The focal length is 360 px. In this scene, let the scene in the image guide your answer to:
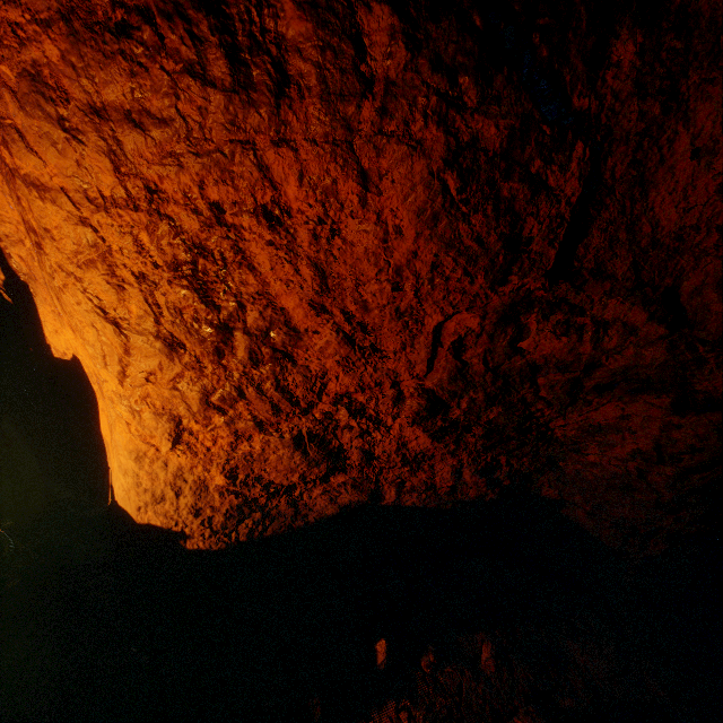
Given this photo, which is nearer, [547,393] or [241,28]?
[241,28]

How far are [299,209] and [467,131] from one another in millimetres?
665

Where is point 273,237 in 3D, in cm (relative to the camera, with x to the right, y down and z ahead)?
(-37, -53, 154)

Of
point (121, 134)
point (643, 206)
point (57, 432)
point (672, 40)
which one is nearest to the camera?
point (672, 40)

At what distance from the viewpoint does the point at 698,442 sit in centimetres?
168

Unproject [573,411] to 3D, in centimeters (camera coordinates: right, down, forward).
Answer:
(114, 27, 194)

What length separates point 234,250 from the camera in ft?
5.25

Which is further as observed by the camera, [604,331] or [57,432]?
[57,432]

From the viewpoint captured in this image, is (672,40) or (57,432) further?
(57,432)

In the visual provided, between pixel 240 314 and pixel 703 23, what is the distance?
184 cm

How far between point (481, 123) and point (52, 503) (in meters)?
3.59

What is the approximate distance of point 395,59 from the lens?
1133mm

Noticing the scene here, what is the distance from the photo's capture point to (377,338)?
5.86 ft

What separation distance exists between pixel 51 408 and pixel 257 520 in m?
1.91

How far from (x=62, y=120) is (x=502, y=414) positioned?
93.7 inches

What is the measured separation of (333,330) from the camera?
1787mm

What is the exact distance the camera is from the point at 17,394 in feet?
9.30

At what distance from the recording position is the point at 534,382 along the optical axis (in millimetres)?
1857

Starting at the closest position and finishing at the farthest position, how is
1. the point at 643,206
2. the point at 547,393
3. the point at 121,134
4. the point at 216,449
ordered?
the point at 643,206 < the point at 121,134 < the point at 547,393 < the point at 216,449

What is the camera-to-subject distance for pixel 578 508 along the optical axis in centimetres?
241

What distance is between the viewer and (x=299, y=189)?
141cm

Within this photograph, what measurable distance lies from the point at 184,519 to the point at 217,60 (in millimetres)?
2248

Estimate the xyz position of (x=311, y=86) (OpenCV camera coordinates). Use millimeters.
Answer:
(-168, -921, 1211)
